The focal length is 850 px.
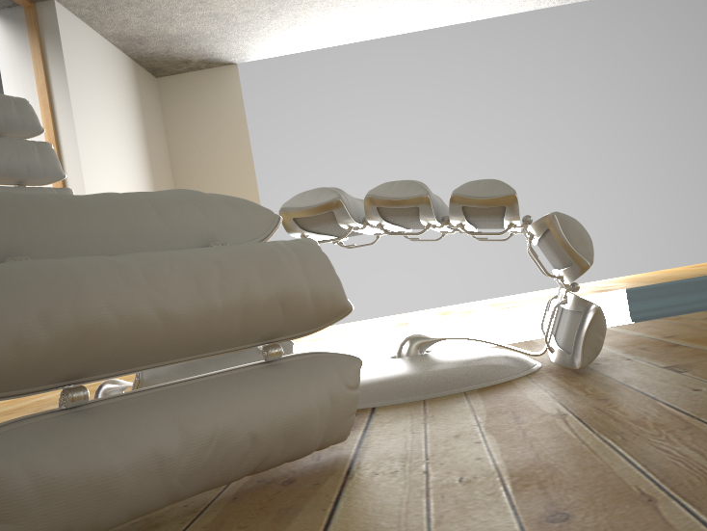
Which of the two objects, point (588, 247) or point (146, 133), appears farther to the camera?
point (146, 133)

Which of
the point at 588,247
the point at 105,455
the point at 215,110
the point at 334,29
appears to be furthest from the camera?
the point at 215,110

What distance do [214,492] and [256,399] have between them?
0.46 ft

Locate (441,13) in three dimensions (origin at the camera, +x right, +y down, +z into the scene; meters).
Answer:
(0.74, -2.12, 7.18)

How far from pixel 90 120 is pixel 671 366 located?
519cm

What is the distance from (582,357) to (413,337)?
1.39ft

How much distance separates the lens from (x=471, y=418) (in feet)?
4.16

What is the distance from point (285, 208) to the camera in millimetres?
1614

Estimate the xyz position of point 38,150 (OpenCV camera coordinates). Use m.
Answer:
(-0.90, -0.33, 2.50)

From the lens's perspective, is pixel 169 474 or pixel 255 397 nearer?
pixel 169 474

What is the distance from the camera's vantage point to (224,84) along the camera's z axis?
7.71m

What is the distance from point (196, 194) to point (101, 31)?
5.69m

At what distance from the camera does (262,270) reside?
105 cm

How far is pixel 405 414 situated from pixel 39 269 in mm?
742

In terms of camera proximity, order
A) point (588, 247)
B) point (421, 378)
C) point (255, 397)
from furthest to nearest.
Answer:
point (421, 378) > point (588, 247) > point (255, 397)

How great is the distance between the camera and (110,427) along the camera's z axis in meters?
0.87

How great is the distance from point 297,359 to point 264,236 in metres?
0.20

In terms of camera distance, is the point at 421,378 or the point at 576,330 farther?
the point at 421,378

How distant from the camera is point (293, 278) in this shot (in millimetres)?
1078

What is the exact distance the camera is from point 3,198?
961mm

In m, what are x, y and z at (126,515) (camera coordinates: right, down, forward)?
(-0.23, 0.25, 0.87)

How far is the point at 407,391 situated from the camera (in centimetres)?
160

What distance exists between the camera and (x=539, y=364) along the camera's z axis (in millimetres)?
1782
